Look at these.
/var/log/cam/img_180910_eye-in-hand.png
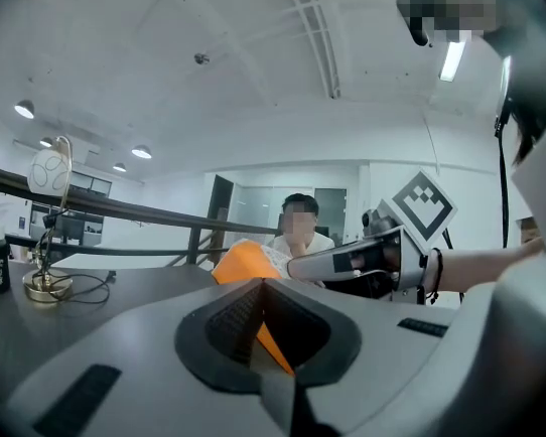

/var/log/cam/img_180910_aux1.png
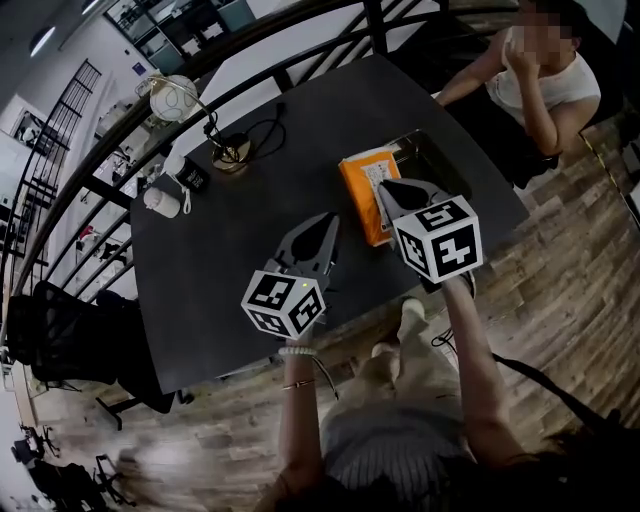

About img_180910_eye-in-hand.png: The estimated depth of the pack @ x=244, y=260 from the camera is 0.16 metres.
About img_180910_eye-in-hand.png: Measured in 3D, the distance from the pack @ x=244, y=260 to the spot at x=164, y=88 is 3.83 metres.
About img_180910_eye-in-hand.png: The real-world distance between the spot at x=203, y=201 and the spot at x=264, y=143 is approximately 2.26 metres.
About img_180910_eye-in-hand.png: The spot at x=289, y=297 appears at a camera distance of 0.08 metres.
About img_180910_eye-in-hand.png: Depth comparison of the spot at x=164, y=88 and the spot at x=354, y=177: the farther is the spot at x=354, y=177.
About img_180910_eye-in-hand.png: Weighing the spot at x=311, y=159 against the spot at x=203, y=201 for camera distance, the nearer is the spot at x=311, y=159.
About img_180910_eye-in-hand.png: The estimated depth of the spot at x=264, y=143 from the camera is 2.55 metres.
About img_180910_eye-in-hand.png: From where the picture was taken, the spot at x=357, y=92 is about 1.90 metres away.
